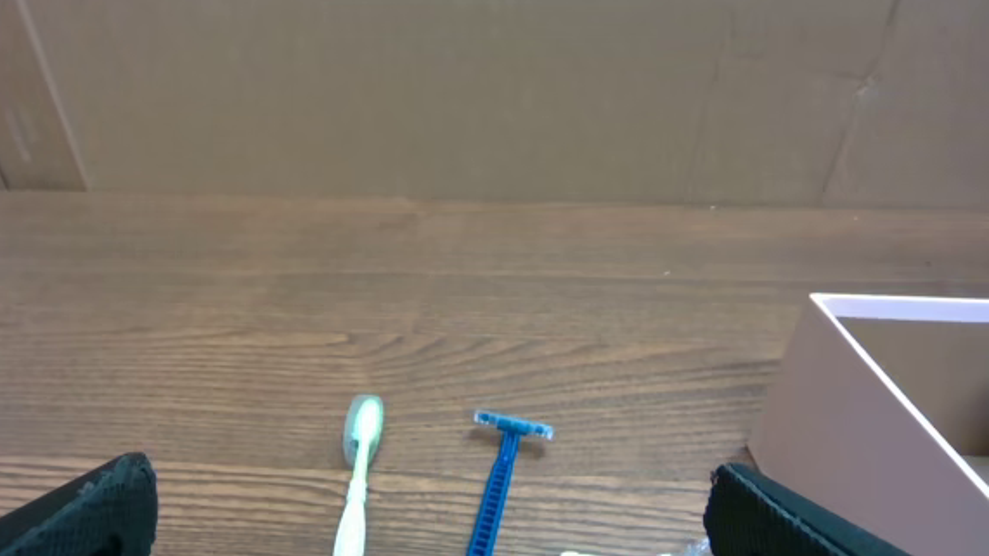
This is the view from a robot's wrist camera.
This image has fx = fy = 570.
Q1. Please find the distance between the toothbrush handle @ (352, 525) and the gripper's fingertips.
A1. 0.184 meters

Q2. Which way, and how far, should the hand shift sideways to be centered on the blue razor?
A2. 0.044 meters to the right

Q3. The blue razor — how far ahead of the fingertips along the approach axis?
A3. 0.172 meters

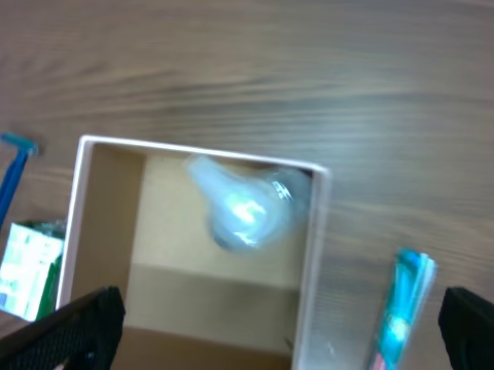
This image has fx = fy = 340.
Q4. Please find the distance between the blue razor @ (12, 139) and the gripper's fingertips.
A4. 0.384 meters

